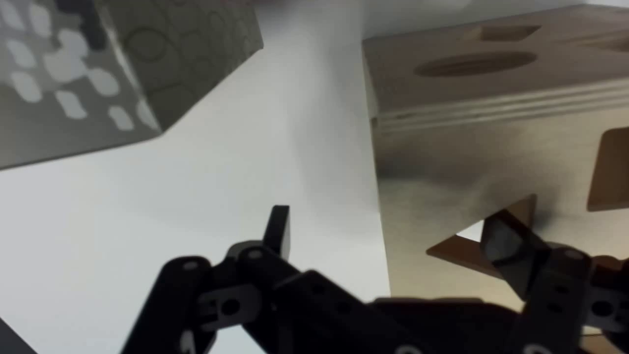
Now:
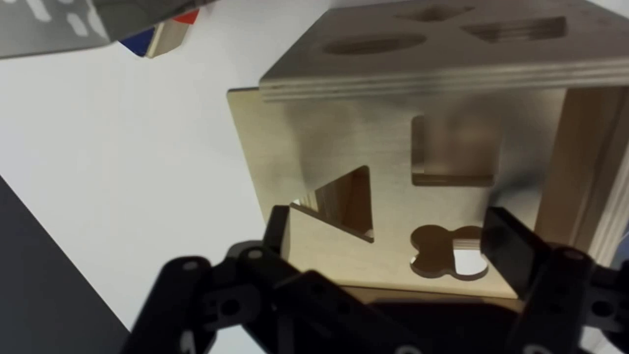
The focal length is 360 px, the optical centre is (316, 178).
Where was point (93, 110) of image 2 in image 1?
[78, 193]
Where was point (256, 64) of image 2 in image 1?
[259, 123]
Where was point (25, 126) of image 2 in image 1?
out of view
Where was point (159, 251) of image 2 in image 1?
hidden
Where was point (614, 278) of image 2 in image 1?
on the gripper
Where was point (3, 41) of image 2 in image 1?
[22, 146]
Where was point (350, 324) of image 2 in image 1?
on the gripper
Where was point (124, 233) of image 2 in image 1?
[118, 322]
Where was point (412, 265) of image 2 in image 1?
hidden
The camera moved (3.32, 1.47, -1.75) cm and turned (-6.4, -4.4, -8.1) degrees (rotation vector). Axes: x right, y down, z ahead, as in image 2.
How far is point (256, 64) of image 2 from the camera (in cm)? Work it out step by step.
In image 1: (259, 123)
Lens distortion: small
Corrected for the turn = (259, 123) rotated by (6.4, 4.4, 8.1) degrees = (297, 76)
Parallax in x = 297 - 256 = 41 px
Pixels from centre = 297 - 316 = -19 px
Depth = (focal length * move right - pixels from centre * move ahead) / parallax = (360 * 3.32 - (-19) * (-1.75)) / 41 = (1195.2 - 33.25) / 41 = 1161.95 / 41 = 28.3 cm
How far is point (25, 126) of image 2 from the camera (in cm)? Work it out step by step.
In image 1: out of view, so can't triangulate
Estimated depth: about 37.2 cm
